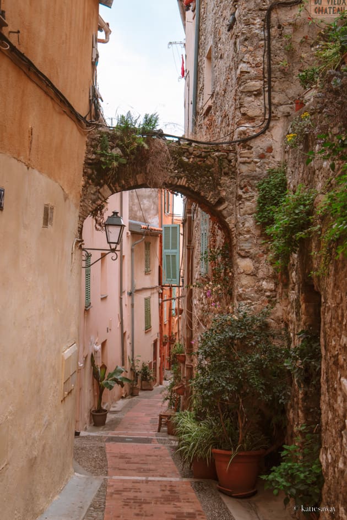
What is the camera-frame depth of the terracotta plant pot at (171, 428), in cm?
968.8
